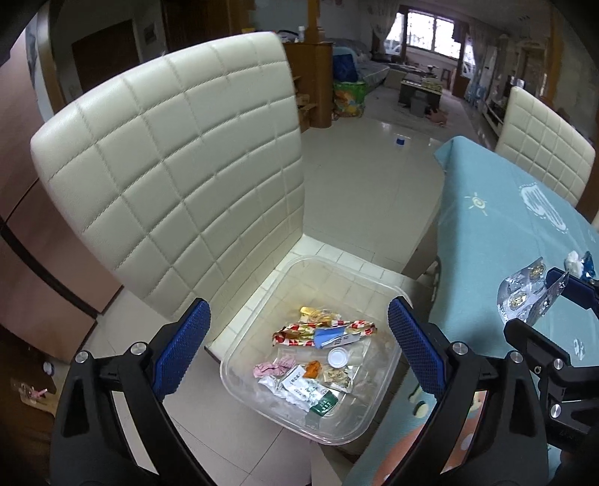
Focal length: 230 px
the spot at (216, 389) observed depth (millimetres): 749
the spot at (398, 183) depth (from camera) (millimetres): 1510
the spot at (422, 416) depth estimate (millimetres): 125
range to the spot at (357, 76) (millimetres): 2047
